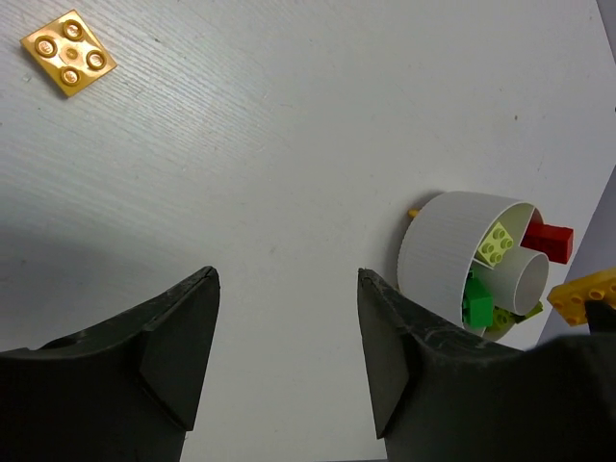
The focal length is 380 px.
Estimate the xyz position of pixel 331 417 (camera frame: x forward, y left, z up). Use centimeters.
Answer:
(41.8, -3.4, -20.3)

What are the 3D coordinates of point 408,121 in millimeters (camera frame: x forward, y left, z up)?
(373, -107, 112)

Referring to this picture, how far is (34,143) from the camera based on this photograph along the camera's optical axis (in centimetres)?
21.0

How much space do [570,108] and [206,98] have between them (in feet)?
1.835

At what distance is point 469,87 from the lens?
412 mm

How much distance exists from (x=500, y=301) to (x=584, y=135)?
0.437 meters

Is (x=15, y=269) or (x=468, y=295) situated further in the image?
(x=468, y=295)

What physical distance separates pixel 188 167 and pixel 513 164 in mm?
439

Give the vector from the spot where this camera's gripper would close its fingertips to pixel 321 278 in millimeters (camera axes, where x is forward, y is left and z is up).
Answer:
(209, -25, -25)

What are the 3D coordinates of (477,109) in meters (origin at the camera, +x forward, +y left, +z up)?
(0.430, -0.203, 0.144)

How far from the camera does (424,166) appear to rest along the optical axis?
403 mm

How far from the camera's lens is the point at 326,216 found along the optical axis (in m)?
0.343

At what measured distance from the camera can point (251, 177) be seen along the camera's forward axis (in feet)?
0.956

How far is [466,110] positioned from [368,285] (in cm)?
37.1

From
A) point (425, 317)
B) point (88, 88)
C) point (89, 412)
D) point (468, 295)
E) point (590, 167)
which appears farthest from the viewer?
point (590, 167)

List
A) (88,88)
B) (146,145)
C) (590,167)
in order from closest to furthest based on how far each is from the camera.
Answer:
1. (88,88)
2. (146,145)
3. (590,167)

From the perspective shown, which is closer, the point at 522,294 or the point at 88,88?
the point at 88,88

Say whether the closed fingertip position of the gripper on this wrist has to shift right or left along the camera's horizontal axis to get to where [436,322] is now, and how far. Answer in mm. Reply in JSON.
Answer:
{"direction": "right", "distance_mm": 38}

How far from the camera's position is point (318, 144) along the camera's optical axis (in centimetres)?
31.9

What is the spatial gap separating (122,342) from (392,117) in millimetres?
337

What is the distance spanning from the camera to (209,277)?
0.133m

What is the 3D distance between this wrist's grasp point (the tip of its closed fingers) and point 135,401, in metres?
0.081

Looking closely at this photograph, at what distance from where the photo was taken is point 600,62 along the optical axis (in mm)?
570

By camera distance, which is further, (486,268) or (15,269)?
(486,268)

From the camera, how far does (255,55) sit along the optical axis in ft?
0.883

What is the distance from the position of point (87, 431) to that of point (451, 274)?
0.319 meters

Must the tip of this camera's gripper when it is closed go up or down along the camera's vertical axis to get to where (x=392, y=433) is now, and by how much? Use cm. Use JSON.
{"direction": "down", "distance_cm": 3.3}
